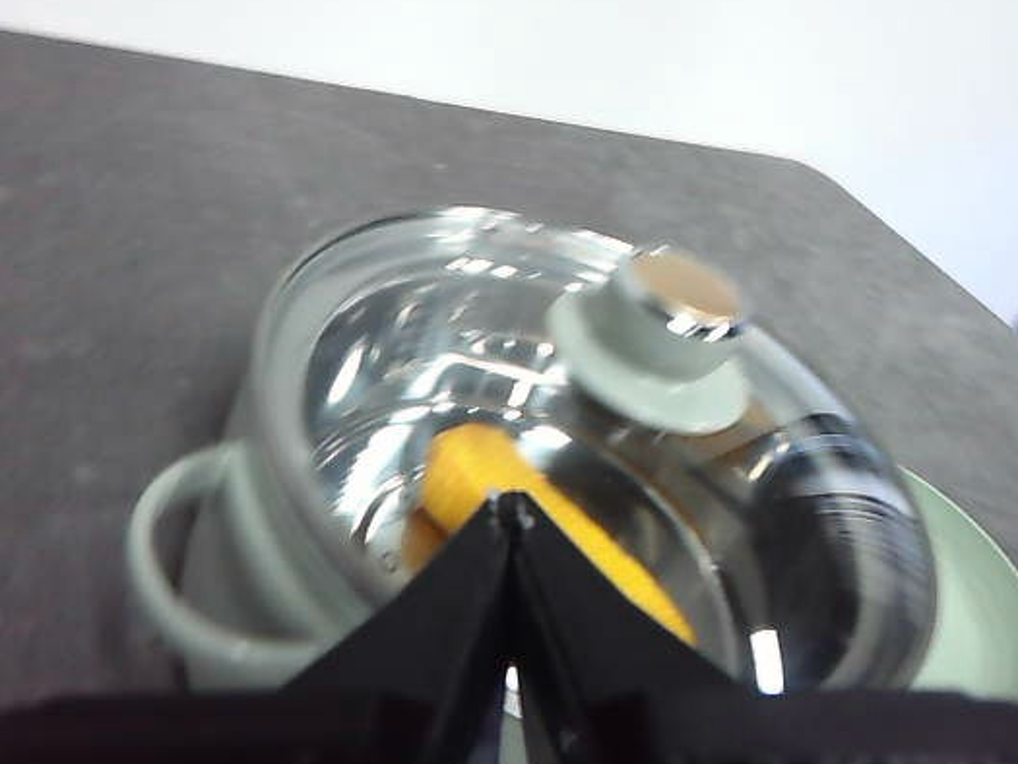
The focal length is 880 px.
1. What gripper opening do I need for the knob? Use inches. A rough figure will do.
Looks like 2 inches.
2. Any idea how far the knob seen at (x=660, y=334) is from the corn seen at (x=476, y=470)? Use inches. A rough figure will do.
About 4 inches, straight-line.
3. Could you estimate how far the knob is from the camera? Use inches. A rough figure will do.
10 inches from the camera.
